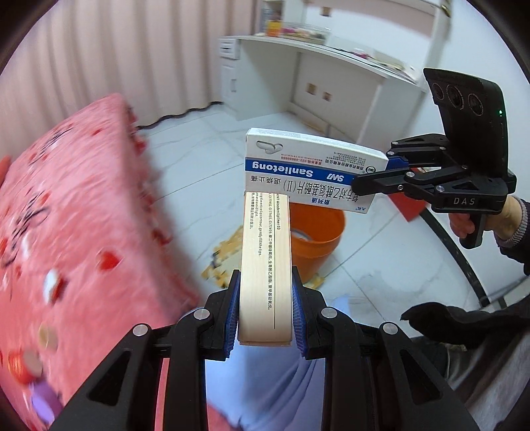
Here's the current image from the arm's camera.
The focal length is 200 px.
### How wide is the long beige cardboard box, for grasping purposes in millimeters?
24

### Do you think the puzzle mat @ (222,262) or the white desk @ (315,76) is closer to the camera?
puzzle mat

